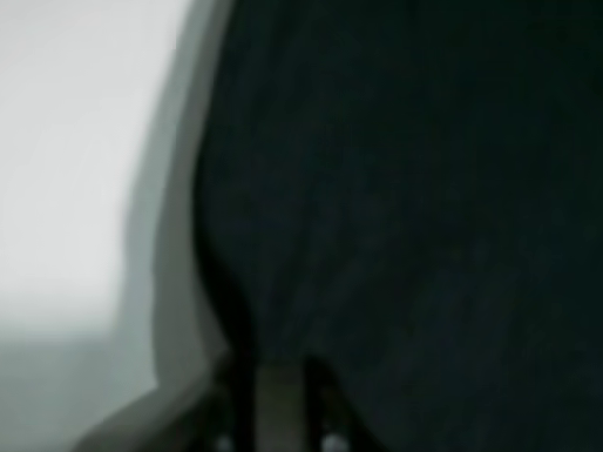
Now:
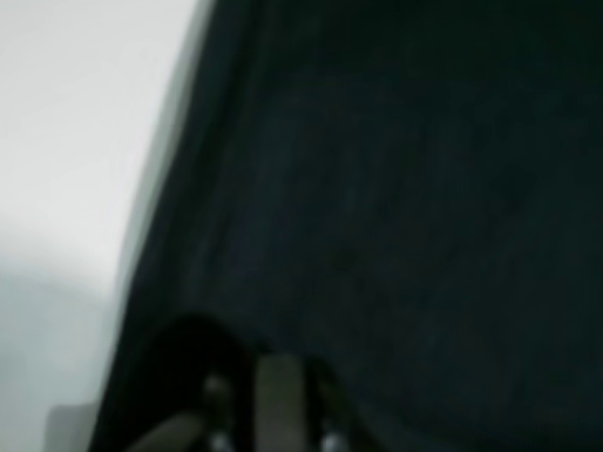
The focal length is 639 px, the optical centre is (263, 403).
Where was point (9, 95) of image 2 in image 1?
out of view
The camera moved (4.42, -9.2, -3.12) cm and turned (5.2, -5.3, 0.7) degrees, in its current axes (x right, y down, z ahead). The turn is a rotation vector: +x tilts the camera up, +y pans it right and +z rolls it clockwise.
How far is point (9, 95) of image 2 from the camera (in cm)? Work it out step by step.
In image 1: out of view, so can't triangulate
Depth by eye ≈ 16.0 cm
